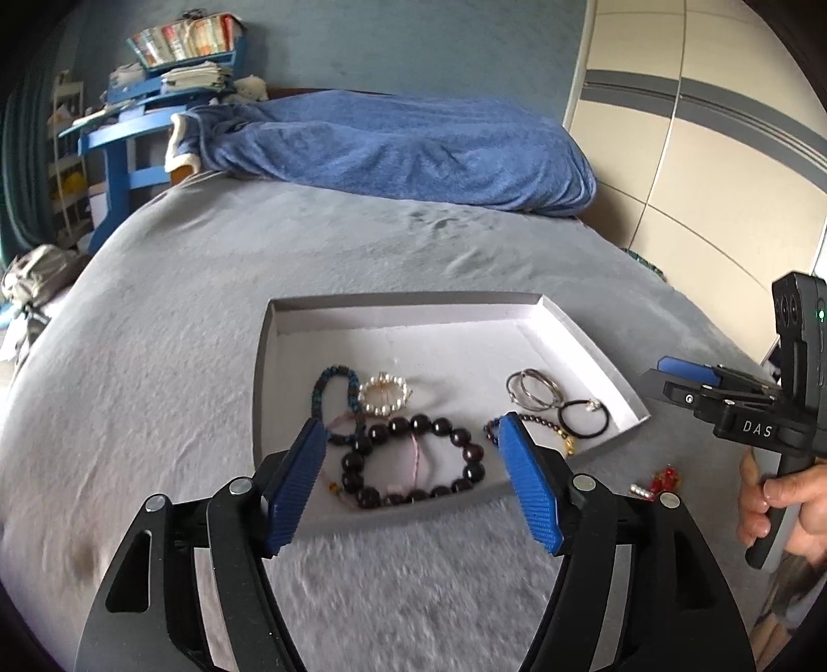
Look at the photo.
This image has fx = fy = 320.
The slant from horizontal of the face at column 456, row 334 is 3°.
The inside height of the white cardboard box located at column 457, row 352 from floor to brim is 0.03 m.
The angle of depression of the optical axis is 36°.
